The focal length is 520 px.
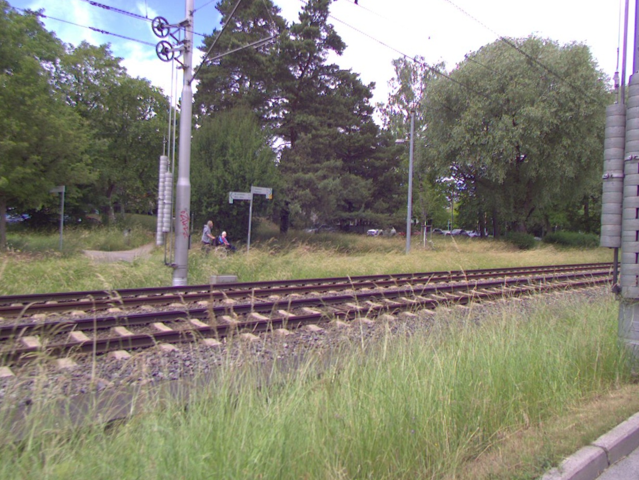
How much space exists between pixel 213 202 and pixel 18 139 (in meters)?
9.47

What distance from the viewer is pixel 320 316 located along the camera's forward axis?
29.1 feet

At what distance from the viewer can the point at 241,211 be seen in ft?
85.6

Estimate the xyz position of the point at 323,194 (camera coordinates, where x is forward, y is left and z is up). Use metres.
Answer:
(28.45, -0.20, 2.41)

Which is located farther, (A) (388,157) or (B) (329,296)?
(A) (388,157)

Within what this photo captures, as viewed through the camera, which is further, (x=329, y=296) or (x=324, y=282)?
(x=324, y=282)

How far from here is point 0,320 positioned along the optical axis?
7.50 m

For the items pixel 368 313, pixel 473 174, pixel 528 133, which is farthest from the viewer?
pixel 473 174

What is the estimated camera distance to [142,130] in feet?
116

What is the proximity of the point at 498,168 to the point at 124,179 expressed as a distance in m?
27.3

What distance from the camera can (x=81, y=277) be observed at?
1442 centimetres

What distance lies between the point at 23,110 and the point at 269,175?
11.2 metres

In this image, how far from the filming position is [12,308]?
8339 mm

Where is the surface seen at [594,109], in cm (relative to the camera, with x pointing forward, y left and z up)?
(3837, -1950, 890)

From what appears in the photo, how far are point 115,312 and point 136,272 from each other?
245 inches

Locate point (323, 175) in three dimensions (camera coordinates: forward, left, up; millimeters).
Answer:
(30621, -161, 3679)

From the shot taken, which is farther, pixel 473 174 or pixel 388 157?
pixel 473 174

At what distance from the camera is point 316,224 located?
2935 cm

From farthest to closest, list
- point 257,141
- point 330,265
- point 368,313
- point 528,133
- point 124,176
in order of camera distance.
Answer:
point 528,133, point 124,176, point 257,141, point 330,265, point 368,313

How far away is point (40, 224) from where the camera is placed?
108ft

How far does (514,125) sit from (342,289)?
29865 millimetres

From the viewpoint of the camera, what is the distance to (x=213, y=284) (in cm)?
1294

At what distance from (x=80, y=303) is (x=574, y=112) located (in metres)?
38.8
